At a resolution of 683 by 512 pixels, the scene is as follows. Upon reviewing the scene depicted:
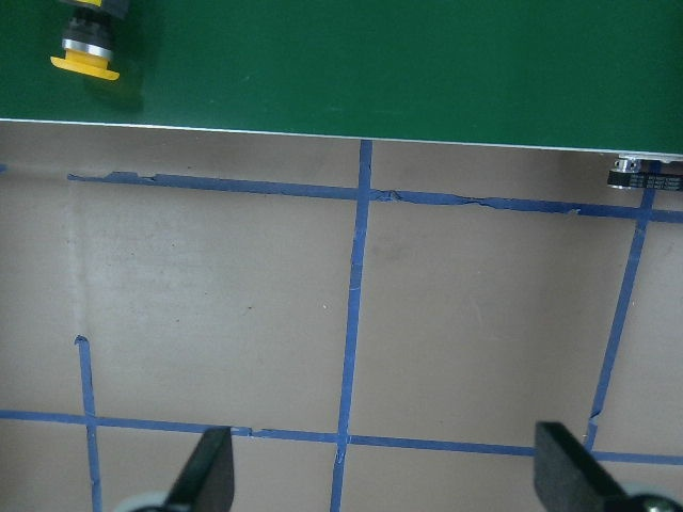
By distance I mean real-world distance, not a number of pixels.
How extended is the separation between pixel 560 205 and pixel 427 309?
143 millimetres

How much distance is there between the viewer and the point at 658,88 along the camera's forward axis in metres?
0.321

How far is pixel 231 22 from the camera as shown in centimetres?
31.6

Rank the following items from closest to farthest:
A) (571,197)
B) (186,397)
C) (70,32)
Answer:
(70,32)
(571,197)
(186,397)

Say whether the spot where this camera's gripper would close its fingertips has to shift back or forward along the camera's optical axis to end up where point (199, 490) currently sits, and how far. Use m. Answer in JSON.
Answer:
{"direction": "back", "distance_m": 0.048}

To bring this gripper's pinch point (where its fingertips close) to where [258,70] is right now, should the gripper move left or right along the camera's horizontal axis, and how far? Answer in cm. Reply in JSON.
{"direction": "left", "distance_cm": 6.7}

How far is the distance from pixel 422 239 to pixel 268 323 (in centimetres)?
15.7

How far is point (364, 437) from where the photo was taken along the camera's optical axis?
0.481 metres

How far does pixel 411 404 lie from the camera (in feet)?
1.543

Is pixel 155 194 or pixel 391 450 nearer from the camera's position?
pixel 155 194

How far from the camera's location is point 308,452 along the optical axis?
48.7cm

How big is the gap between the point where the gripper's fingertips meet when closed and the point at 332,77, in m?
0.239

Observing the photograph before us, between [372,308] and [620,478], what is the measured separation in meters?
0.305

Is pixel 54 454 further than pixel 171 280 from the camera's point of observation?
Yes

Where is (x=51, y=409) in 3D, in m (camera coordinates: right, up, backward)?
(-0.283, -0.148, -0.479)

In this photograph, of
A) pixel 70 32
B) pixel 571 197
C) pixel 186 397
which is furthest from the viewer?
pixel 186 397

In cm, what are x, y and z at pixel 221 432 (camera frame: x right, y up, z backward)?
(-3.4, -5.0, -13.9)

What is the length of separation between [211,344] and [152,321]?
2.26 inches

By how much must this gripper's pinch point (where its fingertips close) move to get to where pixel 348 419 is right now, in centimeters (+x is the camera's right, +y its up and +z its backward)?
(-0.7, -9.9, -31.6)

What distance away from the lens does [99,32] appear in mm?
311

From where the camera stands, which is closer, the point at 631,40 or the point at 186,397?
the point at 631,40

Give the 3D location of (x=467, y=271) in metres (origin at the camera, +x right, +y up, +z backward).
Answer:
(0.109, -0.013, -0.434)

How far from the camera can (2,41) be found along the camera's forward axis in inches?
12.65

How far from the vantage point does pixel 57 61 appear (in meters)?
0.310

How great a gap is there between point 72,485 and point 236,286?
0.282 metres

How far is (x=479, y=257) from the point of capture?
43.1 cm

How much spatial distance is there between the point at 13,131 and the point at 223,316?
231 mm
